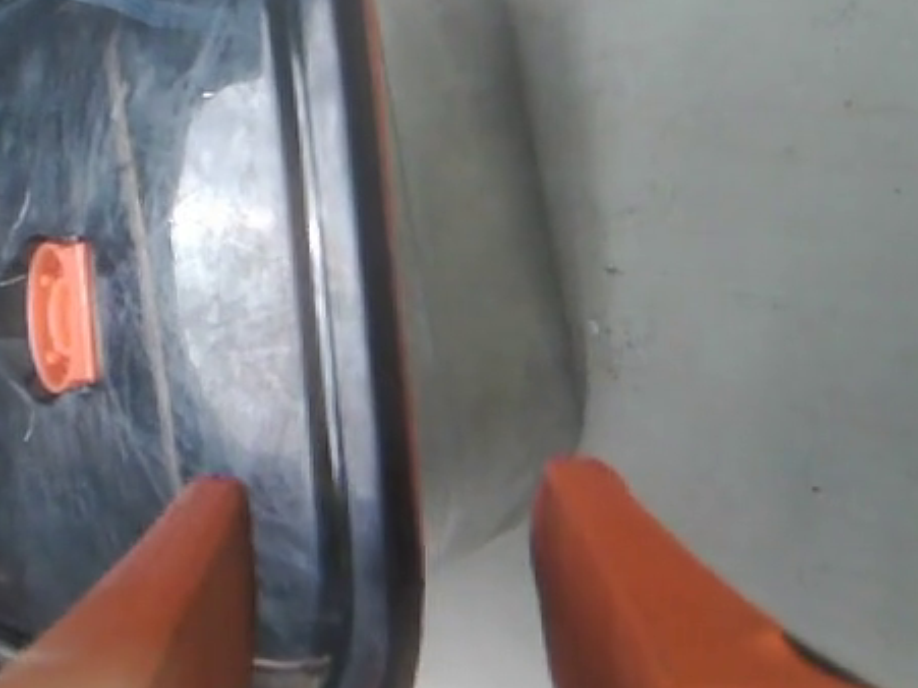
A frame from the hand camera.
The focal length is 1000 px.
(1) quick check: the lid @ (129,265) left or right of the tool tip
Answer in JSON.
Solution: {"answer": "left"}
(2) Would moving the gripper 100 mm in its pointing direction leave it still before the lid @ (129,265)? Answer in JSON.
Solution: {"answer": false}
